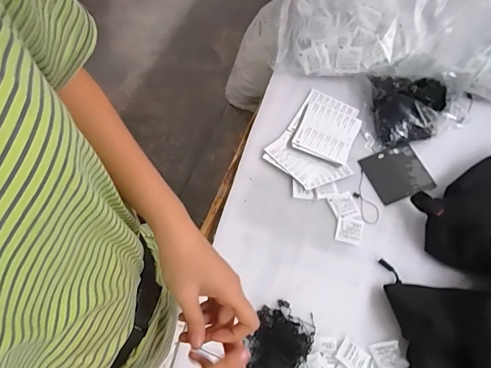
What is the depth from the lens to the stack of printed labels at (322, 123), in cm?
63.8
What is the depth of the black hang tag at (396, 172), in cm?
61.6
